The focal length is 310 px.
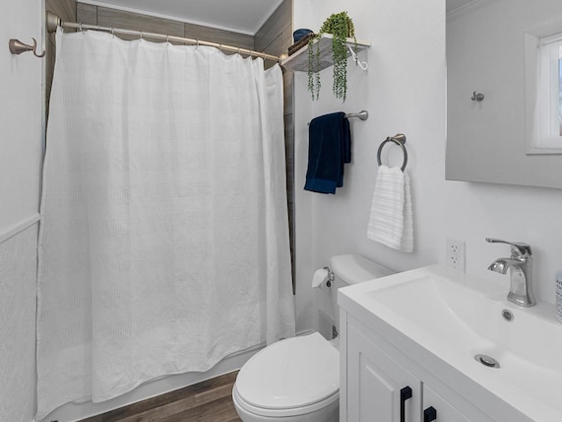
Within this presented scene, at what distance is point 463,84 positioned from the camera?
1044 millimetres

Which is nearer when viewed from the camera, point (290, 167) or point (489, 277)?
point (489, 277)

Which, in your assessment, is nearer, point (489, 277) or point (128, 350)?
point (489, 277)

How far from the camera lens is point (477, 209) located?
1.06 meters

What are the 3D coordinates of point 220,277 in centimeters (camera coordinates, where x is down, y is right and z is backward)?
(40, -37, -186)

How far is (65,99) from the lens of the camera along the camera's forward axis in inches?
58.3

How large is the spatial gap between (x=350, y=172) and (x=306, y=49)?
0.65 m

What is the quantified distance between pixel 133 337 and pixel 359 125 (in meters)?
1.64

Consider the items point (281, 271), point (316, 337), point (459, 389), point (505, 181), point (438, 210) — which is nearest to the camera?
point (459, 389)

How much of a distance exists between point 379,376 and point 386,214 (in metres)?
0.68

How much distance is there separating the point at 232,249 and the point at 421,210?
3.59 ft

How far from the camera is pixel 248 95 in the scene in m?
1.87

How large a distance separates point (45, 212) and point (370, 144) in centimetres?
160

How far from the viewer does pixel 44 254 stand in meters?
1.47

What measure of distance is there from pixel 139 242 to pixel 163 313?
0.43m

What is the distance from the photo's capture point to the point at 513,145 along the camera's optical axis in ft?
3.04

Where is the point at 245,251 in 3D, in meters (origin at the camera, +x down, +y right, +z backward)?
(0.25, -0.22, -1.91)

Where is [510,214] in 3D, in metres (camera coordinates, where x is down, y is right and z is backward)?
(0.01, 0.72, -0.96)

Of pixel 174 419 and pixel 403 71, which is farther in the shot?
pixel 174 419

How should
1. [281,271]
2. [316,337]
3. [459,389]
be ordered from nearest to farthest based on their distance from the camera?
[459,389]
[316,337]
[281,271]

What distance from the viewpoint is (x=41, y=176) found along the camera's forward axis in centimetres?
146

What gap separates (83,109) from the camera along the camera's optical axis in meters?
1.51

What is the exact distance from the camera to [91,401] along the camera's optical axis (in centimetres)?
162
